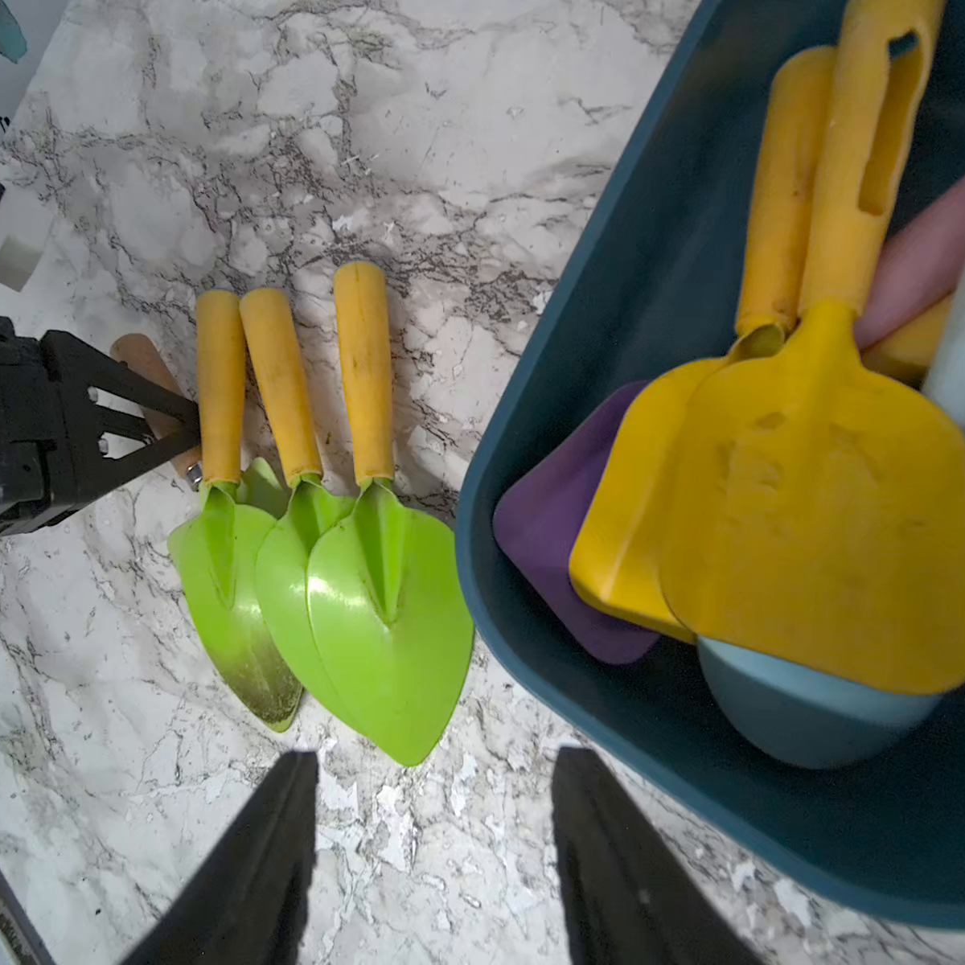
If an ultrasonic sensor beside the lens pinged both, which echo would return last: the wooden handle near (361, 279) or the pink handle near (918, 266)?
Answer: The wooden handle
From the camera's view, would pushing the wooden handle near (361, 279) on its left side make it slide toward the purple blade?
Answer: Yes
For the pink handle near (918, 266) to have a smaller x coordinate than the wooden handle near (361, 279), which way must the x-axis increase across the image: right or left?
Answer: Left
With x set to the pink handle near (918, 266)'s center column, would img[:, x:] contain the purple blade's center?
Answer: No
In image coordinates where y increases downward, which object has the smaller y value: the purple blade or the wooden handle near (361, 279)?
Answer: The wooden handle
